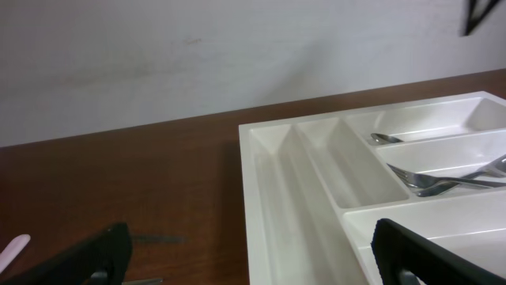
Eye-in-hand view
Question: Should someone behind the camera, looking the same way, grab the thin metal utensil at (494, 169) with their left or right hand to avoid reaching across their body?
Answer: Right.

Question: If someone pokes the right side of the thin metal utensil at (494, 169) from the camera's perspective, does it slide farther or closer with respect to the fork at (417, 180)?
Answer: Closer.

